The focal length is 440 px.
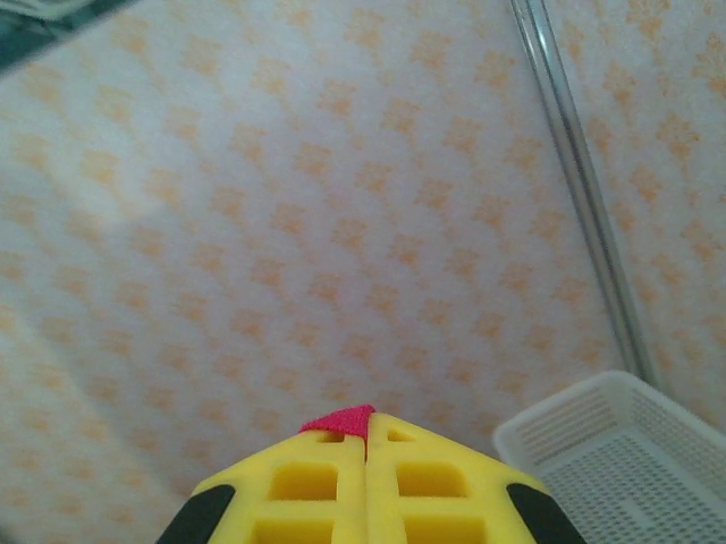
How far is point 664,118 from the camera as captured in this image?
445 millimetres

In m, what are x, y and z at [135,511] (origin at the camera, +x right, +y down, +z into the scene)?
(-0.446, 0.468, 0.843)

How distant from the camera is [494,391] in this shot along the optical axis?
0.781 metres

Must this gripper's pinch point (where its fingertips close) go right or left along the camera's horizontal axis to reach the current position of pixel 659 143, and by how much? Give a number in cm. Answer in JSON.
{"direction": "right", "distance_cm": 31.1}

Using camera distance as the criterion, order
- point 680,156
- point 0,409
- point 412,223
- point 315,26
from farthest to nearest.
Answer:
point 0,409 → point 412,223 → point 315,26 → point 680,156

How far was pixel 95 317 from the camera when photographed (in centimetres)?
71.2

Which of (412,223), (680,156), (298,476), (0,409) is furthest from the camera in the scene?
(0,409)

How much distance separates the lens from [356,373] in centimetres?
76.2

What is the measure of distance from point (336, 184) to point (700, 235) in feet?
1.485

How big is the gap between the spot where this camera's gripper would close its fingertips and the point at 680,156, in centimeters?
49.9

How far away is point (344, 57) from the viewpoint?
598mm

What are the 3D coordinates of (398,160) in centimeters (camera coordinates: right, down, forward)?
(4.5, -15.8, 64.7)

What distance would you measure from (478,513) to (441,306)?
67.8cm

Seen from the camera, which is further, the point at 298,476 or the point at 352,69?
the point at 352,69

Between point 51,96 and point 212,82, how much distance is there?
22.2cm

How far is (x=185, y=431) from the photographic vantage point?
0.789 m

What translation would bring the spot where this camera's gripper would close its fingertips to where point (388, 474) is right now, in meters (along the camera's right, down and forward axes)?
(0.003, -0.004, -0.027)

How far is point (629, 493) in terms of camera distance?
2.206 feet

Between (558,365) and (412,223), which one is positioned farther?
(558,365)

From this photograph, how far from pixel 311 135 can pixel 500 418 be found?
1.928 feet

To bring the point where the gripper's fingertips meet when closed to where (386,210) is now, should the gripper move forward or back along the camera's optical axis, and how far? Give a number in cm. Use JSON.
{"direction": "forward", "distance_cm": 57.8}

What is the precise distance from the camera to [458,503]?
0.194 ft

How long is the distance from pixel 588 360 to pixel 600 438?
0.140 meters

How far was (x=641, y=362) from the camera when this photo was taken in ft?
2.413

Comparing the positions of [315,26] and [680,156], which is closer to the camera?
[680,156]

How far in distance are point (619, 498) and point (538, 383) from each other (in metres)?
0.202

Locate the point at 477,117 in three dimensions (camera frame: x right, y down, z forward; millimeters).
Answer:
(155, -215, 629)
